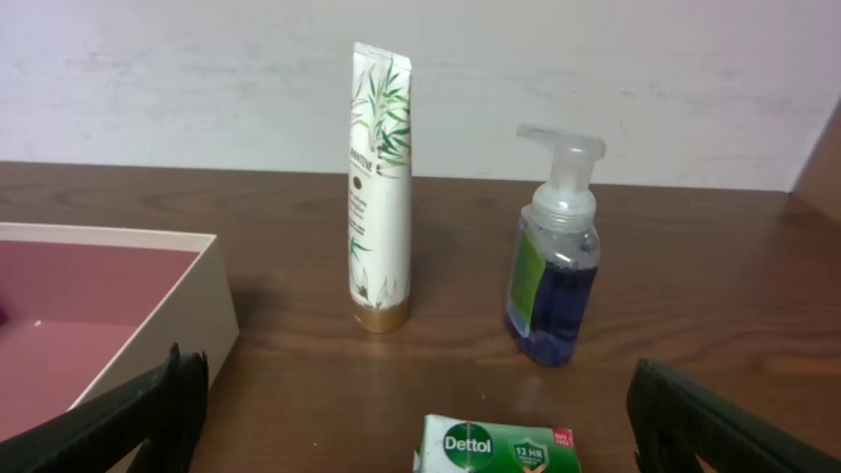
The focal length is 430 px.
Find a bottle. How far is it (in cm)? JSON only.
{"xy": [556, 243], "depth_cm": 28.0}
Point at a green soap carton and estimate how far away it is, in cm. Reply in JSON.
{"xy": [465, 446], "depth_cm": 23.0}
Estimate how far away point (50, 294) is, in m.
0.33
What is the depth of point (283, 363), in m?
0.31
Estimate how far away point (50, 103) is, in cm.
57.3
